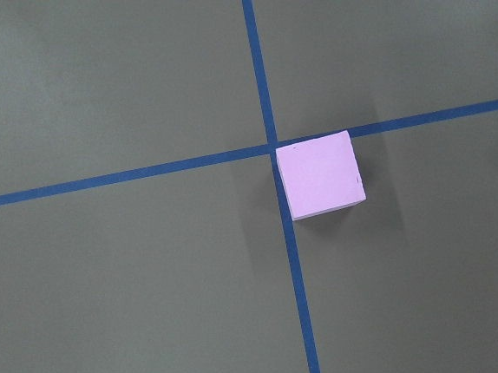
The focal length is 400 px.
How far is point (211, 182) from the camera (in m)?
0.403
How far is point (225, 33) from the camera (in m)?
0.411
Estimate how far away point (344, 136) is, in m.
0.336
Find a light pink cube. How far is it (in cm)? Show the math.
Position in the image: (318, 169)
Endpoints: (284, 185), (357, 166)
Size in the image = √((357 - 284)² + (185 - 166)²) = 75 px
Physical size ≈ 6.3 cm
Distance from the camera = focal length × physical size / size in the image = 400 × 6.3 / 75 = 33.6 cm
